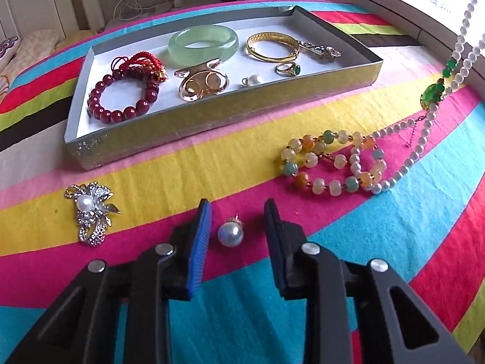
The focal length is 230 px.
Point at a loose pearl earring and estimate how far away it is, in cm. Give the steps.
Location: (230, 235)
Opposite edges: (220, 242), (243, 224)
Size in the image = sqrt((243 - 220)^2 + (242 - 224)^2) = 29 px
Actual size ≈ 1.5 cm
Depth = focal length * actual size / size in the image = 230 * 1.5 / 29 = 11.9 cm
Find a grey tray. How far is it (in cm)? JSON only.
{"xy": [222, 106], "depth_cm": 15.4}
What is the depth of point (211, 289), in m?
0.10
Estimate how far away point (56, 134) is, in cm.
17.0
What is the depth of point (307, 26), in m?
0.28
